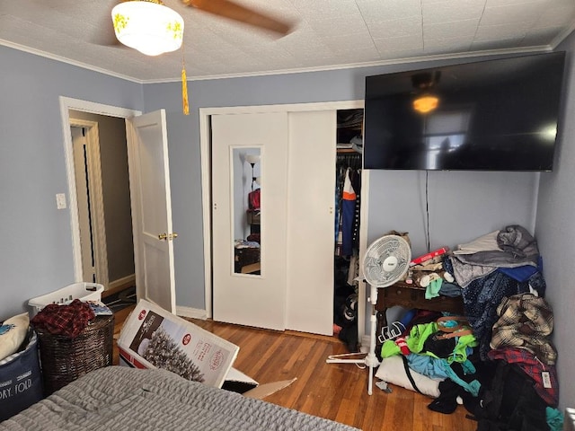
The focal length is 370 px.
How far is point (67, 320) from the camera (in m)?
2.152
